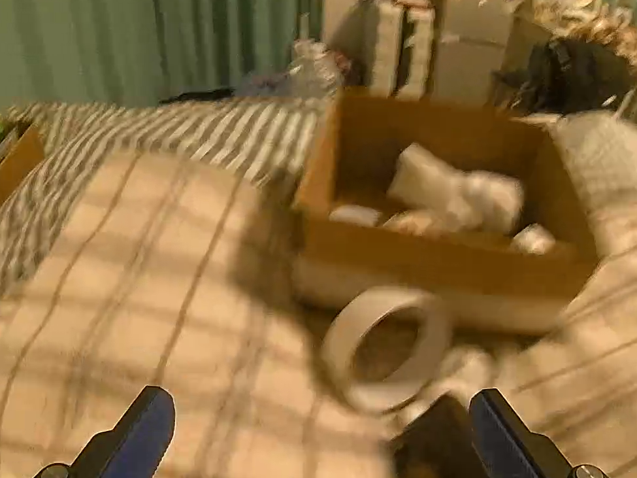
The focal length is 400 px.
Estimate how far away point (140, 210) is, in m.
0.29
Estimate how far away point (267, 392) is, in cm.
22.5
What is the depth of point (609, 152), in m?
0.39
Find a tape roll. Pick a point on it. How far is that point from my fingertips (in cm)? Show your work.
Where the fingertips would meet: pixel (319, 386), depth ≈ 13.1 cm
Tape roll: pixel (370, 396), depth ≈ 27.3 cm
Forward = object depth - fingertip depth = 27.3 - 13.1 = 14.2 cm
Right of the fingertips ≈ 3.5 cm
Down from the fingertips ≈ 4.6 cm
Straight-line distance = √(forward² + right² + down²) = √(14.2² + 3.5² + 4.6²) = 15.3 cm
